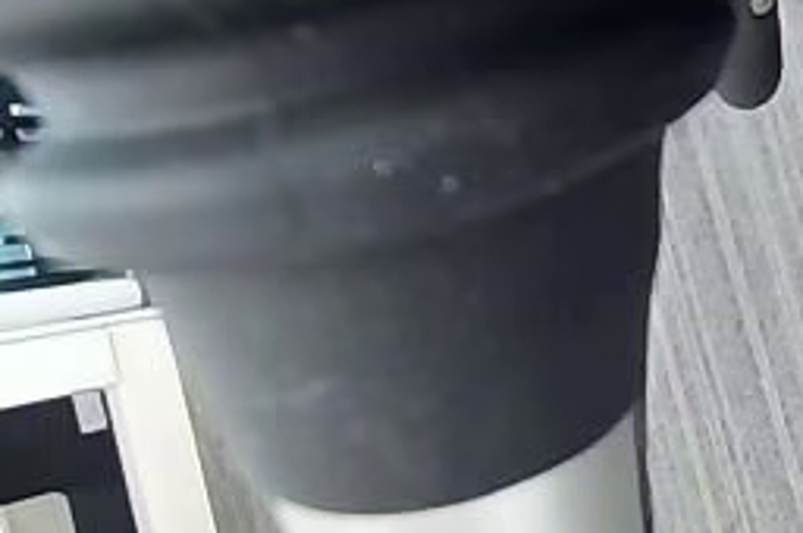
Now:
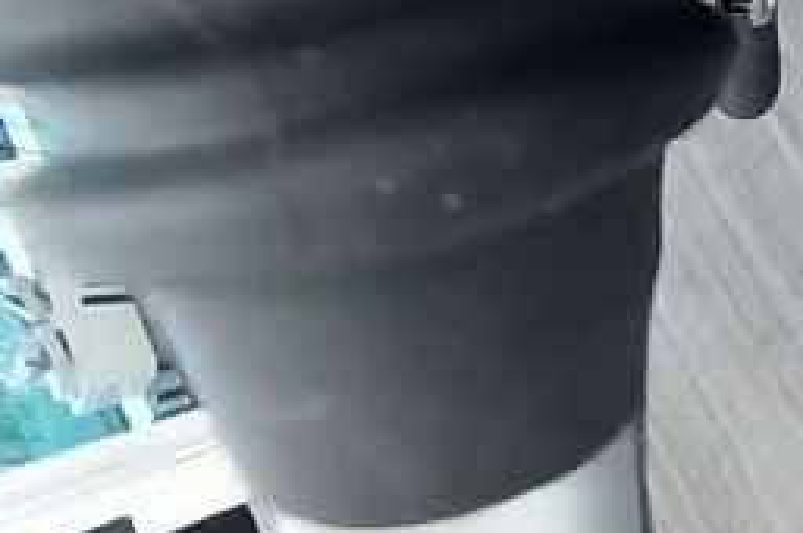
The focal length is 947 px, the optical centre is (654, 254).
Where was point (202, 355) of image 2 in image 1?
on the gripper
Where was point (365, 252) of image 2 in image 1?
on the gripper
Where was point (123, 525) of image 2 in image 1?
out of view
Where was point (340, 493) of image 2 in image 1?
on the gripper
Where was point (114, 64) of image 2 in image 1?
on the gripper
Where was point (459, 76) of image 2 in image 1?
on the gripper
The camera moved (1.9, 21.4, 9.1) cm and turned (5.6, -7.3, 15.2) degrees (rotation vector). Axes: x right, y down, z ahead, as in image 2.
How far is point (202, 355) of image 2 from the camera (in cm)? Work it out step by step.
Same point in image 1: it moves with the camera, so can't triangulate
Estimated depth ≈ 6.1 cm
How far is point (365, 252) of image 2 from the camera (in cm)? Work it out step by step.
Same point in image 1: it moves with the camera, so can't triangulate
Estimated depth ≈ 5.6 cm
